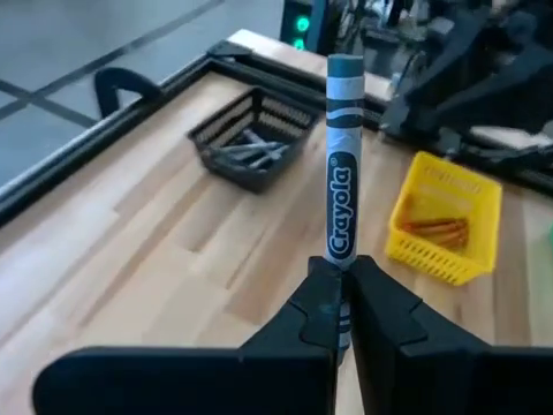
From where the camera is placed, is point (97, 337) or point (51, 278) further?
point (51, 278)

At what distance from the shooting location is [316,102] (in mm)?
605

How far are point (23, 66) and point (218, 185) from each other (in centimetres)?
231.2

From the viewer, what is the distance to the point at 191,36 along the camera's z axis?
269.7 cm

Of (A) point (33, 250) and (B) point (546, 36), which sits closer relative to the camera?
(B) point (546, 36)

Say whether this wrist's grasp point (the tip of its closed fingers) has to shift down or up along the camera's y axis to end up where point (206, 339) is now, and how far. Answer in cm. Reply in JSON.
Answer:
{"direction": "down", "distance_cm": 9.8}

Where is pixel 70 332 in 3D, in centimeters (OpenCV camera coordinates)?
(-17.4, 10.7, 33.1)

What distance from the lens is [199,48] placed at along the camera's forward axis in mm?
2589

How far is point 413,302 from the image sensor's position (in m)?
0.072

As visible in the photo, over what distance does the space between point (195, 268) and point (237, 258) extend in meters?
0.044

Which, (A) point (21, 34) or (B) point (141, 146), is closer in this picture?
(B) point (141, 146)

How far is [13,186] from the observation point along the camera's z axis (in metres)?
0.412

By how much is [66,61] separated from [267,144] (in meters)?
2.298

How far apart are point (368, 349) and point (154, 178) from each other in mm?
429

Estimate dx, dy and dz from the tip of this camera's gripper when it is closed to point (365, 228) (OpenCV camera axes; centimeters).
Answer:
(8.9, 0.6, 34.0)

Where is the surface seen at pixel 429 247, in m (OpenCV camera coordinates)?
(0.157, 0.041, 0.371)

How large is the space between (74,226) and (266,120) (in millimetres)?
286

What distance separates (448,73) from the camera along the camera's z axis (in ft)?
0.839

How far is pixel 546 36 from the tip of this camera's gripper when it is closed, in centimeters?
23.8

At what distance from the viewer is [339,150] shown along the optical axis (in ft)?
0.286

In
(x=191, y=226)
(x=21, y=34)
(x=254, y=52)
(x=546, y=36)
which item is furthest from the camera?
(x=21, y=34)

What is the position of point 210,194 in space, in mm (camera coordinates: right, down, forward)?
(-78, -16, 458)

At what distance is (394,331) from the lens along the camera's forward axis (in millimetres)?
62

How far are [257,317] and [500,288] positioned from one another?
0.282 m

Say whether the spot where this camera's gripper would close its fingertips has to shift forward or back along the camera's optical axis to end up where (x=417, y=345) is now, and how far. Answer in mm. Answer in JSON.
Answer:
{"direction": "back", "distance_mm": 52}

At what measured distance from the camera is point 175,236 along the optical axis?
410 millimetres

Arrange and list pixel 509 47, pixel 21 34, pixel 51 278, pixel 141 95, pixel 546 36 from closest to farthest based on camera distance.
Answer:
pixel 546 36 < pixel 509 47 < pixel 51 278 < pixel 141 95 < pixel 21 34
